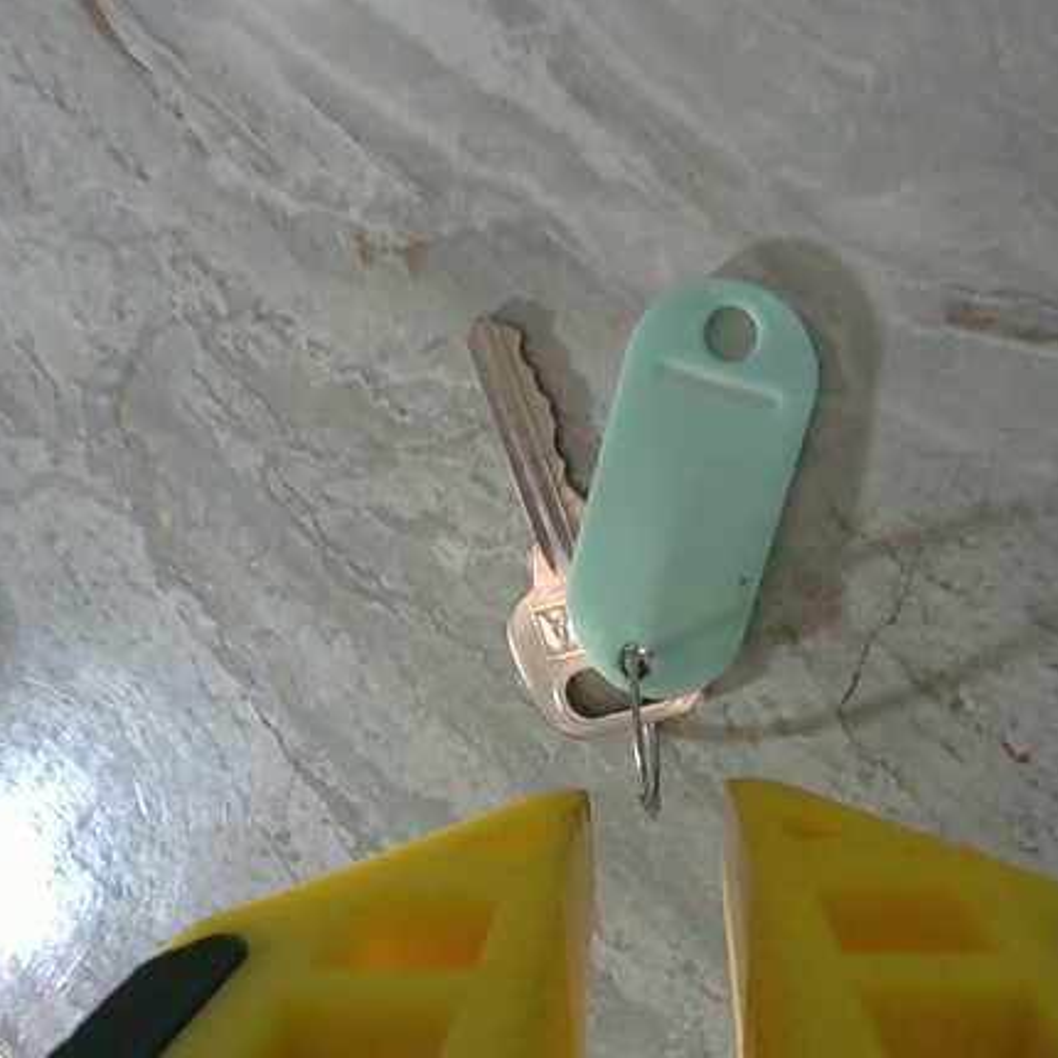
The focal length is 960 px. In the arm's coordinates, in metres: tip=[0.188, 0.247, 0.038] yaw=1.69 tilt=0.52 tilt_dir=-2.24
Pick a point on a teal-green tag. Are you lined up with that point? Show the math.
Teal-green tag: at (719, 382)
Where the gripper would land: (730, 747)
Gap right in the image: about 0.001 m
Gap up in the image: about 0.043 m
Image right, in the arm's axes = (cos(yaw), sin(yaw)) = (cos(1.69), sin(1.69)) = (-0.119, 0.993)
Image up, in the arm's axes = (-sin(yaw), cos(yaw)) = (-0.993, -0.119)
Move = gap right * image right + gap up * image up = 0.001 * (-0.119, 0.993) + 0.043 * (-0.993, -0.119) = (-0.043, -0.004) m
Goal = tip + move = (0.188, 0.247) + (-0.043, -0.004) = (0.145, 0.243) m
Length of the move = sqrt((-0.043)^2 + (-0.004)^2) = 0.043 m
Lined up (within 0.02 m)? 0.043 >= 0.02, so no
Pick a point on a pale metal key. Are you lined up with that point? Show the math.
Pale metal key: at (542, 645)
Where the gripper would land: (730, 747)
Gap right in the image: about -0.024 m
Gap up in the image: about 0.011 m
Image right, in the arm's axes = (cos(yaw), sin(yaw)) = (cos(1.69), sin(1.69)) = (-0.119, 0.993)
Image up, in the arm's axes = (-sin(yaw), cos(yaw)) = (-0.993, -0.119)
Move = gap right * image right + gap up * image up = -0.024 * (-0.119, 0.993) + 0.011 * (-0.993, -0.119) = (-0.008, -0.025) m
Goal = tip + move = (0.188, 0.247) + (-0.008, -0.025) = (0.180, 0.222) m
Length of the move = sqrt((-0.008)^2 + (-0.025)^2) = 0.026 m
Lined up (within 0.02 m)? 0.026 >= 0.02, so no
